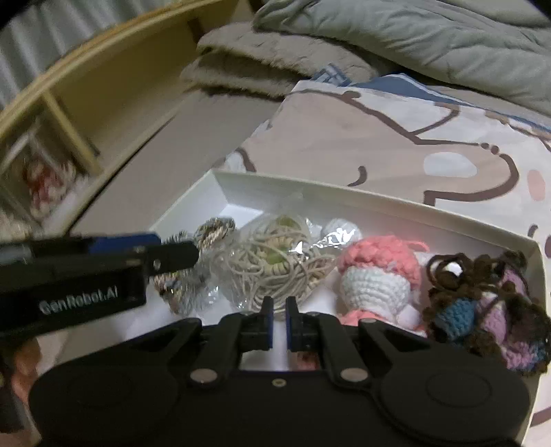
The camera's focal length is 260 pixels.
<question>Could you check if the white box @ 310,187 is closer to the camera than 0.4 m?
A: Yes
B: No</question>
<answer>A</answer>
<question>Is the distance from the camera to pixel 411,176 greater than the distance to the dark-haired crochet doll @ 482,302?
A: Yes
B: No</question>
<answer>A</answer>
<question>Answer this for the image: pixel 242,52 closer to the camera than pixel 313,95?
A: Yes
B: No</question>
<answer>B</answer>
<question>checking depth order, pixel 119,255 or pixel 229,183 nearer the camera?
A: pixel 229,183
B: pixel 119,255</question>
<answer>B</answer>
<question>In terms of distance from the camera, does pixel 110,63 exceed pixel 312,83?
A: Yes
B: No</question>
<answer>A</answer>
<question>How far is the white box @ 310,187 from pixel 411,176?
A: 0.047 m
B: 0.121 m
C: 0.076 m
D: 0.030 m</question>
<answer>B</answer>
